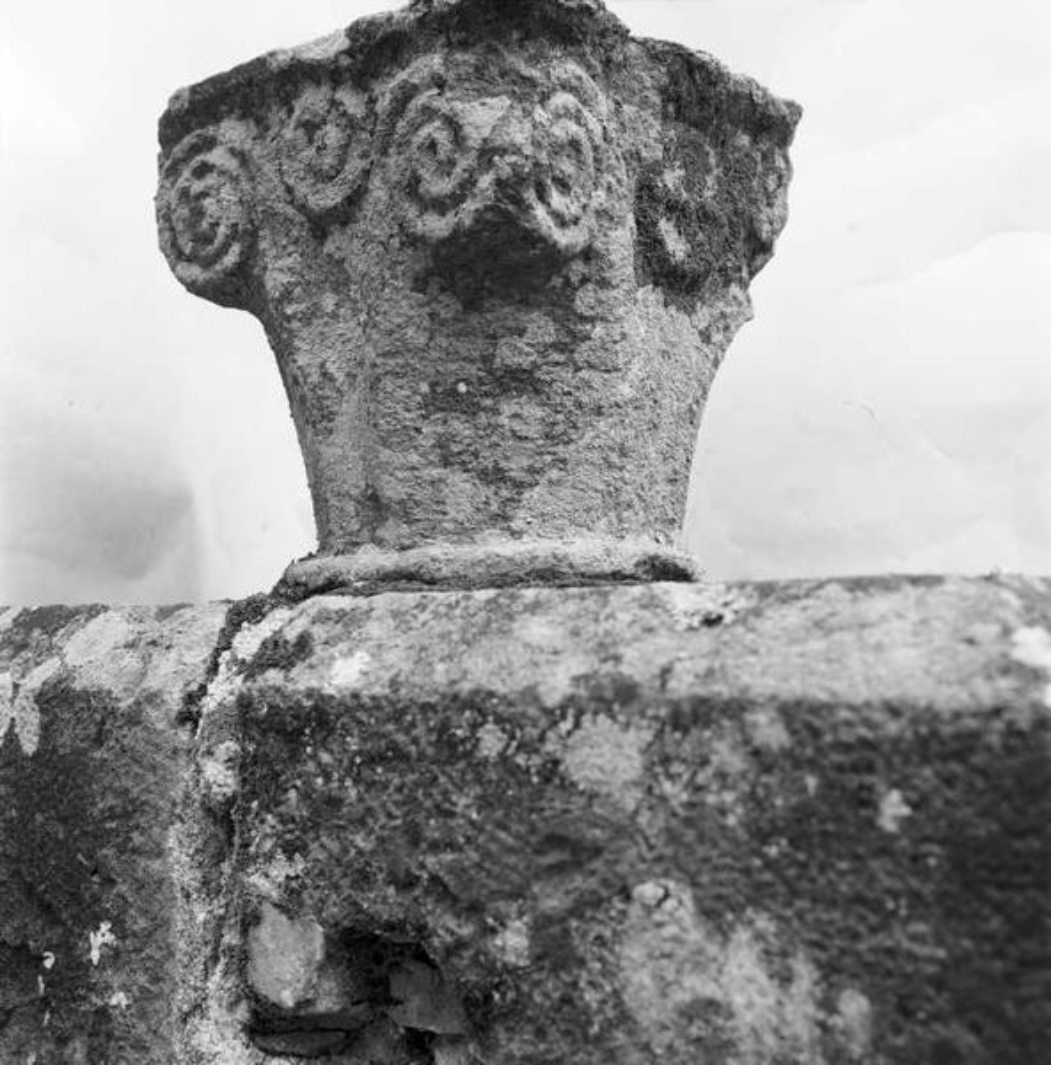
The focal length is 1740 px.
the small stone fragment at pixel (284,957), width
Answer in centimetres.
Roughly 4.2 cm.

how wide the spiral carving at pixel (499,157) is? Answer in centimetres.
Roughly 13.3 cm.

